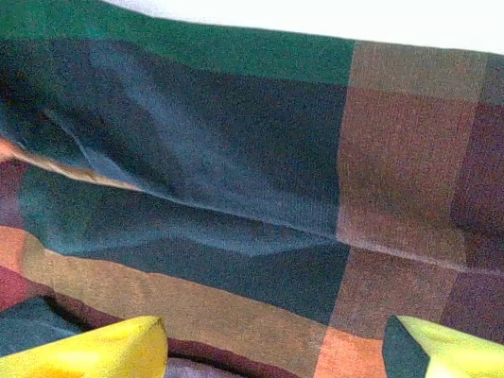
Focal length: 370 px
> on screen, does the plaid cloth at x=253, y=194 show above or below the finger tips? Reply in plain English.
In the camera image, the plaid cloth at x=253, y=194 is above the finger tips.
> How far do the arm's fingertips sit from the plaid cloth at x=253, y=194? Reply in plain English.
96 millimetres in a straight line.
